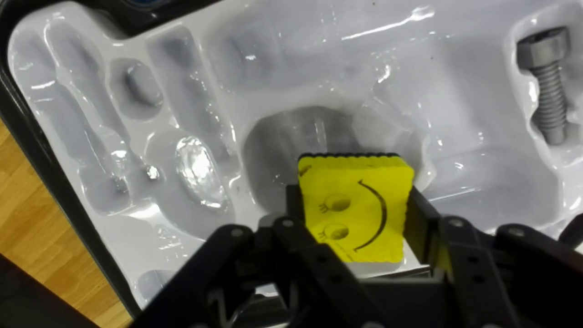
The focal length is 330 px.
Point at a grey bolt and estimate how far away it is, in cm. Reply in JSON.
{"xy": [549, 84], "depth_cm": 14.5}
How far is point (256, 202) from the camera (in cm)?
18.0
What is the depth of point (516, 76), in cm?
14.7
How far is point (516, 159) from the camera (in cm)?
17.3
